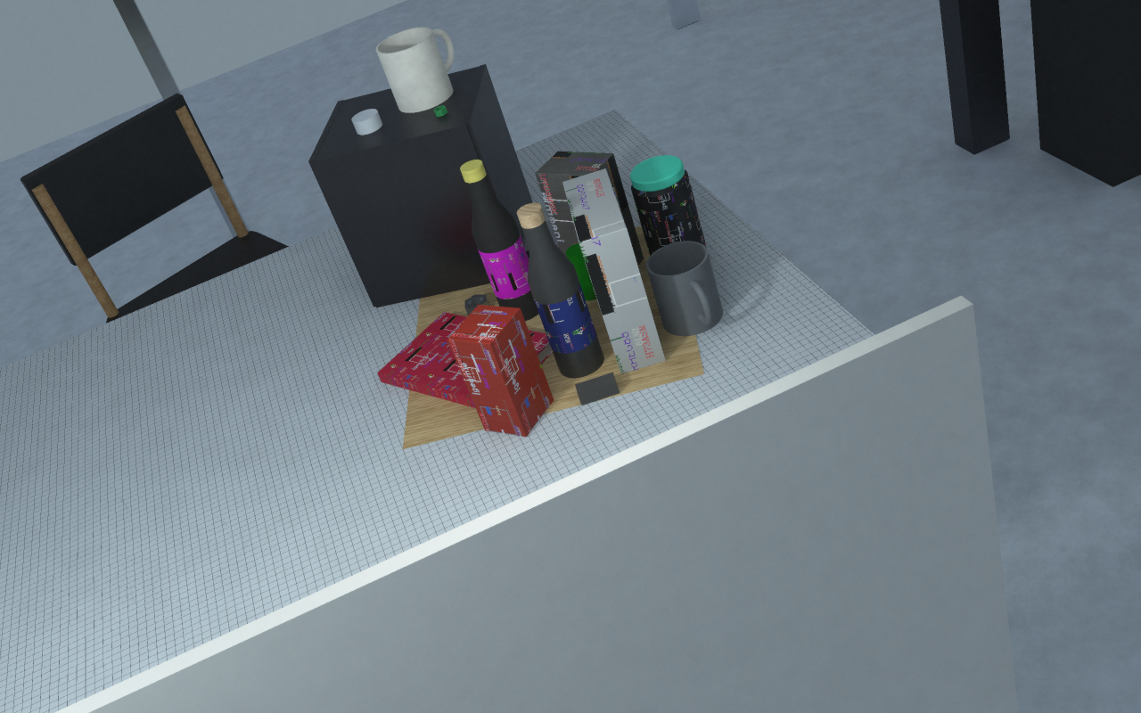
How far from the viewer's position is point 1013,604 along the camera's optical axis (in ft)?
7.00

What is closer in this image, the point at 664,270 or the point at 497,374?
the point at 497,374

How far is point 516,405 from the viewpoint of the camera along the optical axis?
1.45 meters

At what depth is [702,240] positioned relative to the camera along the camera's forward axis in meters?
1.66

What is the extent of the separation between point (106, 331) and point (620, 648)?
1157 millimetres

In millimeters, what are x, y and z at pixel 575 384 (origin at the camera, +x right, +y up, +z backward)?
(6, -34, -1505)

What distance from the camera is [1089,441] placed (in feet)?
7.85

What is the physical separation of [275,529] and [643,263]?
62.0cm

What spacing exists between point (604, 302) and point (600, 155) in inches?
10.58

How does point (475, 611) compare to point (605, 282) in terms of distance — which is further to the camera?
point (605, 282)

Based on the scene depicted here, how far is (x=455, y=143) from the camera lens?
1665mm

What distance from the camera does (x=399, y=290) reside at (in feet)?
5.94

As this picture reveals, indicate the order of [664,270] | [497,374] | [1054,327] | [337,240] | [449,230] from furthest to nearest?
[1054,327], [337,240], [449,230], [664,270], [497,374]

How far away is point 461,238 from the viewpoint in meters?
1.75

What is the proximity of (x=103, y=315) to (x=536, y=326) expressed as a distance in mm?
2823

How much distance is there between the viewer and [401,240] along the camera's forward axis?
1.76 metres

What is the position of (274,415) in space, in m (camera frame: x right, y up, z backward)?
(-0.403, -0.081, -1.674)
